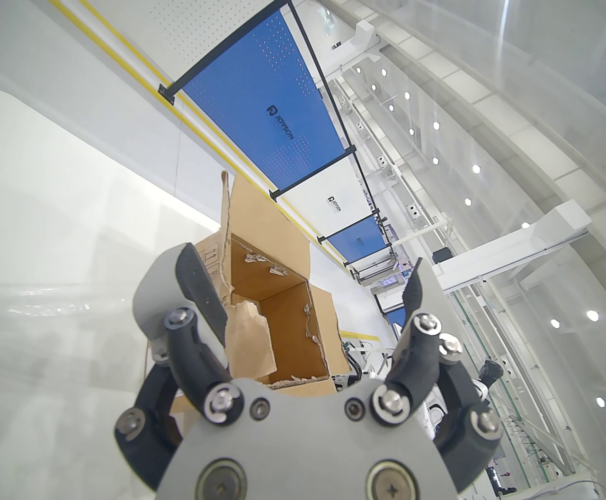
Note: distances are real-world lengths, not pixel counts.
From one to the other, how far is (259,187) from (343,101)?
764.2cm

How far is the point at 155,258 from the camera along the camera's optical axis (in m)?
0.411

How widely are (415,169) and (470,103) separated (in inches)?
100.60

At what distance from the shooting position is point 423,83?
814.5 centimetres

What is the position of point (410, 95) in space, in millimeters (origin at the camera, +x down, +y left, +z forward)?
(-5776, -3764, 8164)

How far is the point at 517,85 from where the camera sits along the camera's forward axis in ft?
19.112

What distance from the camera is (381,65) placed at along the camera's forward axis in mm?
8589

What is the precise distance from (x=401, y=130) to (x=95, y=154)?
10049 millimetres

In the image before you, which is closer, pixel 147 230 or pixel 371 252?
pixel 147 230

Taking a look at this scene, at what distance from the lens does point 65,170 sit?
0.327 metres

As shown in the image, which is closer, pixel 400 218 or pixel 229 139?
pixel 229 139

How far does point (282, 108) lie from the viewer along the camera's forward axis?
2040mm

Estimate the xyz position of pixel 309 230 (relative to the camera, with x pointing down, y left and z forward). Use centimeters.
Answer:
(-33.2, -2.6, 383.7)

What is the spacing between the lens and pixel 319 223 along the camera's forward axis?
12.197ft

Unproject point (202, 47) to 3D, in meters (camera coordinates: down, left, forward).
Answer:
(-1.465, 0.772, 1.541)

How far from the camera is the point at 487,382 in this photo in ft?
7.346

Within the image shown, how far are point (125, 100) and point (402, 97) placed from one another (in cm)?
969.2

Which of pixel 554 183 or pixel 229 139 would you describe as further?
pixel 554 183

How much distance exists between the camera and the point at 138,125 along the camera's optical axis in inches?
52.43

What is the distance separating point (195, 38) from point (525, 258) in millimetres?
8042

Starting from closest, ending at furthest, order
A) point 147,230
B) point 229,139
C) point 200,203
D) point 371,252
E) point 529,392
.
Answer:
1. point 147,230
2. point 200,203
3. point 229,139
4. point 371,252
5. point 529,392

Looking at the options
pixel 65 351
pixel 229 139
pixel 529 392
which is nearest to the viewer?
pixel 65 351

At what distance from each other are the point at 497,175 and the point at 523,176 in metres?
0.757
